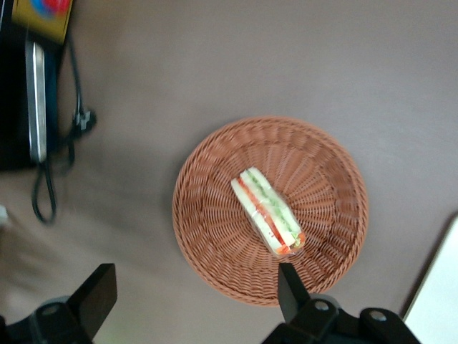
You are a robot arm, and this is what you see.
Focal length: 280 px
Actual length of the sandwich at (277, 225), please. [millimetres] 144 millimeters
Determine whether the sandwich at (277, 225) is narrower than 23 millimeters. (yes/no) No
